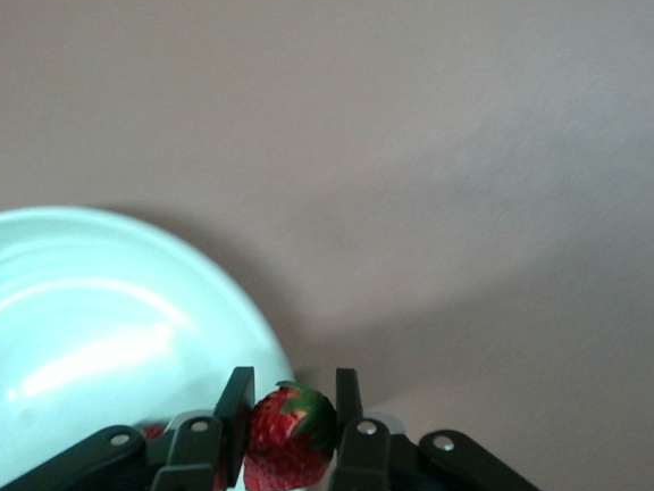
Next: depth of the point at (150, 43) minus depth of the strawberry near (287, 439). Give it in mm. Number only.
70
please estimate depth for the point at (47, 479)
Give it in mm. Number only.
94
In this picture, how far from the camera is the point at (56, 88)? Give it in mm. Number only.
199
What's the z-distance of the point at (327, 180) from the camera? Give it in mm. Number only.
200
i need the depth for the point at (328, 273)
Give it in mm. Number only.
197
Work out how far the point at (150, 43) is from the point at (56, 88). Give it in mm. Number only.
48
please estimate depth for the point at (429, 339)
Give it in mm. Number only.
197
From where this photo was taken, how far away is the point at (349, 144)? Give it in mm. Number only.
201
